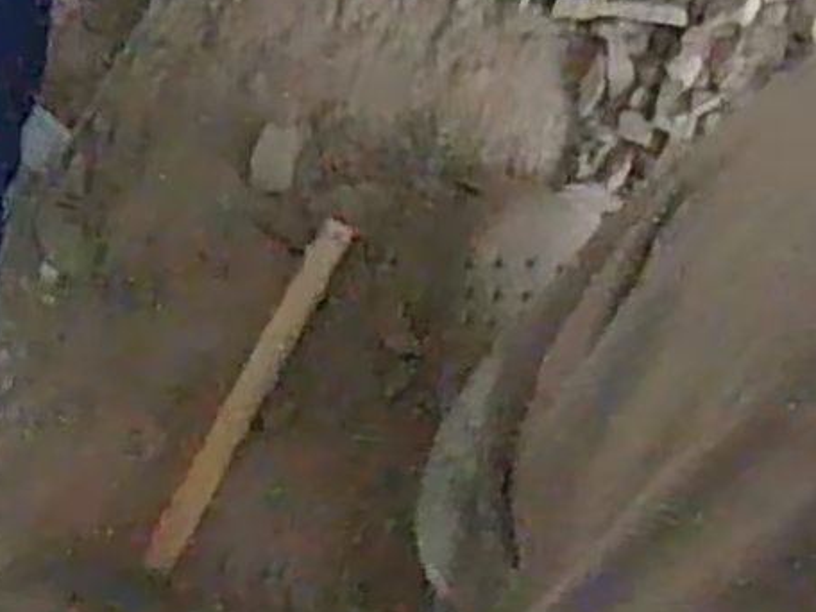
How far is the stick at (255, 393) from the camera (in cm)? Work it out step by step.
Edge pixels: (340, 222), (151, 573)
Real size: about 24.8 cm
Apparent size = sqrt((340 - 151)^2 + (573 - 222)^2) = 399 px
Focal length: about 1310 px
Distance = focal length * real size / apparent size = 1310 * 24.8 / 399 = 81.4 cm
